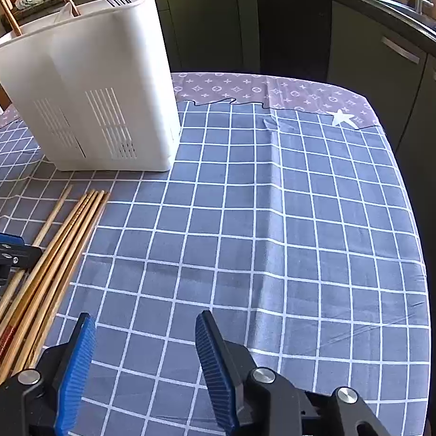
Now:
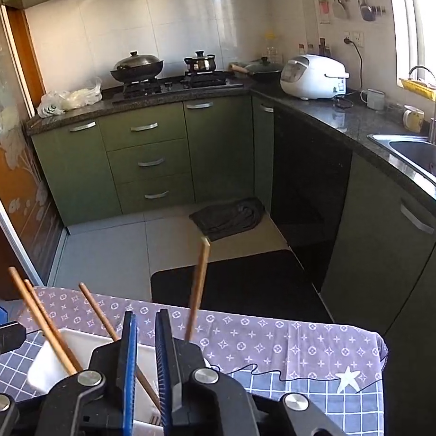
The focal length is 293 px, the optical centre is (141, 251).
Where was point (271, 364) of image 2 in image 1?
[250, 98]
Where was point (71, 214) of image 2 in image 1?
hidden
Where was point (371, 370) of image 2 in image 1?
[367, 117]
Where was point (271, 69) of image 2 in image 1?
out of view
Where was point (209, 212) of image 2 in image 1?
hidden
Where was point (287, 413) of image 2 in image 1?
on the gripper
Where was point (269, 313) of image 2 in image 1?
hidden
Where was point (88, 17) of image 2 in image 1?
out of view
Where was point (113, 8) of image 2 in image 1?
out of view
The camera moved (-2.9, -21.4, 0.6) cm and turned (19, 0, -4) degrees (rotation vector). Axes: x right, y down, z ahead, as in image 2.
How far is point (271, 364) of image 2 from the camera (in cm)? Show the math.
Match in image 1: (250, 98)
Lens distortion: too large to triangulate
Depth: about 33.5 cm
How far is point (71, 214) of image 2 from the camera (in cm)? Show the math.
Match in image 1: hidden, so can't triangulate
Depth: about 187.0 cm
